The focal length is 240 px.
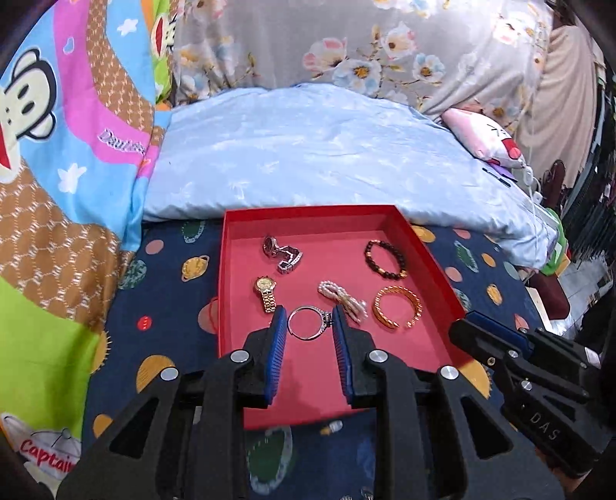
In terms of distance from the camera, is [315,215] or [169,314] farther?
[315,215]

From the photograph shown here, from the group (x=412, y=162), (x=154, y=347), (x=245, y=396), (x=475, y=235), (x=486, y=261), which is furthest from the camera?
(x=412, y=162)

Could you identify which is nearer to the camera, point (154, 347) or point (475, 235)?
point (154, 347)

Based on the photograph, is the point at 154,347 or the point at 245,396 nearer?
the point at 245,396

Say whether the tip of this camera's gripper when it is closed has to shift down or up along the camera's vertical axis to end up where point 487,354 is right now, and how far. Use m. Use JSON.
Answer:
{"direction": "down", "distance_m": 0.024}

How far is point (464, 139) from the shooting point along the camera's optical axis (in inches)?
30.77

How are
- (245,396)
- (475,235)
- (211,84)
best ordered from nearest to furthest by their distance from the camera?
(245,396)
(475,235)
(211,84)

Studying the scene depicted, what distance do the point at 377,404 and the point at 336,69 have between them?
3.619 ft

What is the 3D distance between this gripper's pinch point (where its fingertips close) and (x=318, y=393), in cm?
11.2

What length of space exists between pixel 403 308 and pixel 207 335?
222mm

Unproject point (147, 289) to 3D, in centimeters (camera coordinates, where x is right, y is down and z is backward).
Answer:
(-19.8, 4.8, -24.1)

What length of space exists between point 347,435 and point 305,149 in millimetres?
476

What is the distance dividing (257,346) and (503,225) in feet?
1.883

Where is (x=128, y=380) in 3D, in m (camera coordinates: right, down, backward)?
(-0.182, 0.132, -0.159)

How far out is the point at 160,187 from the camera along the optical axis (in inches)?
12.39

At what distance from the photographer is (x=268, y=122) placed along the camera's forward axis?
1.876ft

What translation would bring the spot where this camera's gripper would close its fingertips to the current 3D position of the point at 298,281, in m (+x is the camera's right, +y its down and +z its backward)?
(-0.010, 0.002, -0.145)

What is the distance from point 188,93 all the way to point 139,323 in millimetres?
997

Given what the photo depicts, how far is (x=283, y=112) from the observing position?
65.9 cm

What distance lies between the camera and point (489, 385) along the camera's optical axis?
18.6 cm

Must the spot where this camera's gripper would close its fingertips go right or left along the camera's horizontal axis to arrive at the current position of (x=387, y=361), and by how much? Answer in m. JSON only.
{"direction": "right", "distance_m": 0.028}

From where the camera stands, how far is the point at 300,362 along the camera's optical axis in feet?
0.682

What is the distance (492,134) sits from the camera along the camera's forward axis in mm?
695

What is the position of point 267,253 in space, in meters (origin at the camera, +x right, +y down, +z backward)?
(-0.051, 0.004, -0.293)

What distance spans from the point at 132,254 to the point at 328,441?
334mm

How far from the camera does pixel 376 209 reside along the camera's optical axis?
0.326m

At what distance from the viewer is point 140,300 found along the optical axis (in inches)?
8.96
